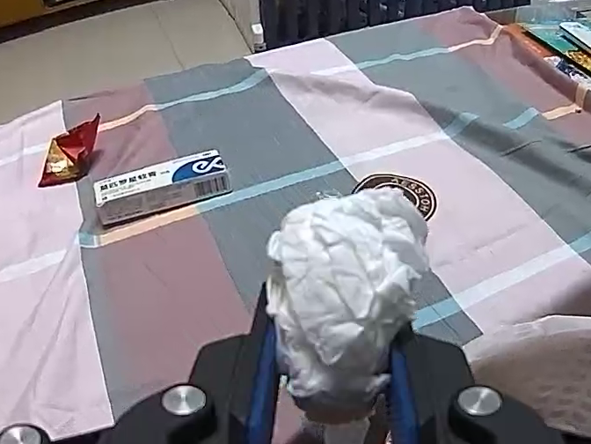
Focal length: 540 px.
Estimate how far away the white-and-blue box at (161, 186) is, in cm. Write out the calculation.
Actual size ≈ 13.6 cm
Edges: (95, 206), (227, 168)
Size in the image = √((227 − 95)² + (206 − 168)²) = 137 px
Distance = focal length × actual size / size in the image = 540 × 13.6 / 137 = 53.6 cm
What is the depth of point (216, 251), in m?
0.47
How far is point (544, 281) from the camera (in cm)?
43.0
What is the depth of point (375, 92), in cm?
65.7
